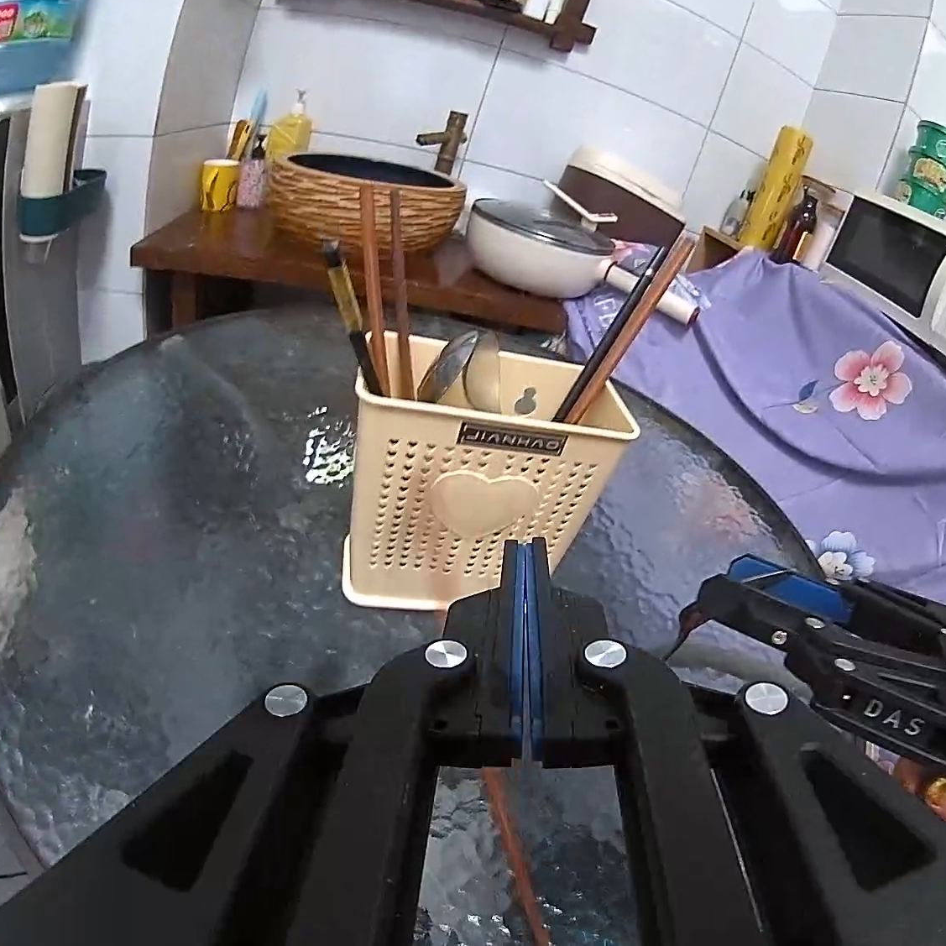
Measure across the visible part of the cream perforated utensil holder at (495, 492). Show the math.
True size ≈ 13.2 cm
Edges: (354, 472), (600, 491)
Size in pixels = √((600 - 354)² + (491 - 472)²) = 247 px
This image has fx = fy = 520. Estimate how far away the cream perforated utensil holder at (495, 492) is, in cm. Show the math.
Distance = focal length · true size / size in pixels = 520 · 13.2 / 247 = 27.8 cm
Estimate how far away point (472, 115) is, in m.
1.075
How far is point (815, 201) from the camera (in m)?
1.020
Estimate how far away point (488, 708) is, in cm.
7.2
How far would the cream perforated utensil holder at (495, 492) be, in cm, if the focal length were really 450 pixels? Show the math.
Distance = focal length · true size / size in pixels = 450 · 13.2 / 247 = 24.0 cm
